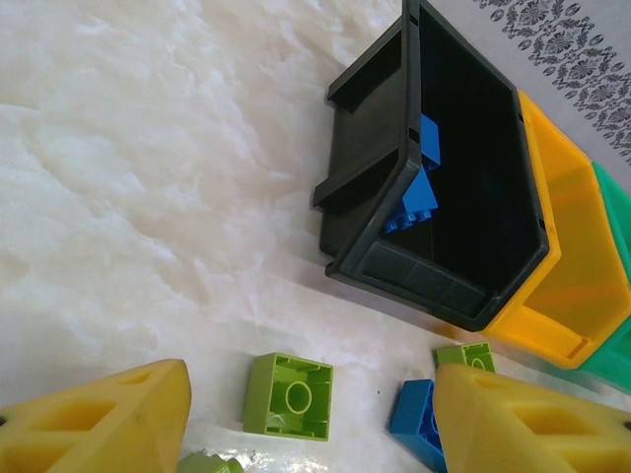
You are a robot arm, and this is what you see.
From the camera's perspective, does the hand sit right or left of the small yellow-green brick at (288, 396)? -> right
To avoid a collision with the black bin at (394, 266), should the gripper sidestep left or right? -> left
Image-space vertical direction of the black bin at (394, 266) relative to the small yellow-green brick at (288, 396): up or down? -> up
